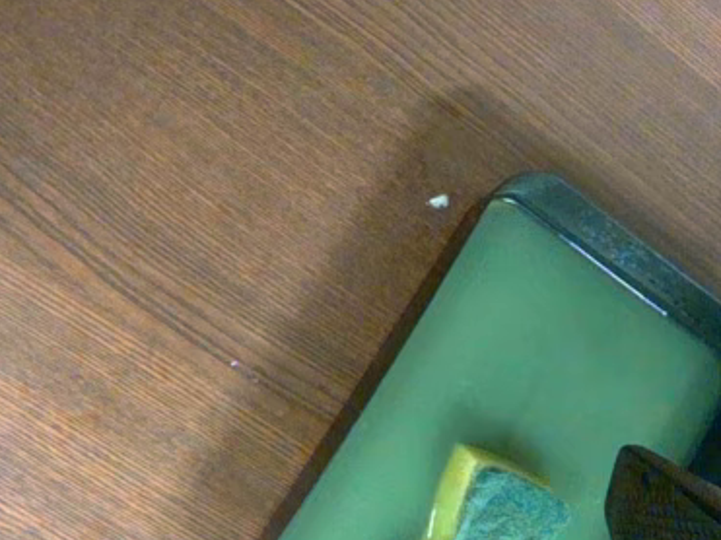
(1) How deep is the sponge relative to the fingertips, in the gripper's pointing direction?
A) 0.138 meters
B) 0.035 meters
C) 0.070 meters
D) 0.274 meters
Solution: A)
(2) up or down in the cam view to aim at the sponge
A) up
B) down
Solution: B)
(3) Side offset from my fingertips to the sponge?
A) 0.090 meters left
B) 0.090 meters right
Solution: B)
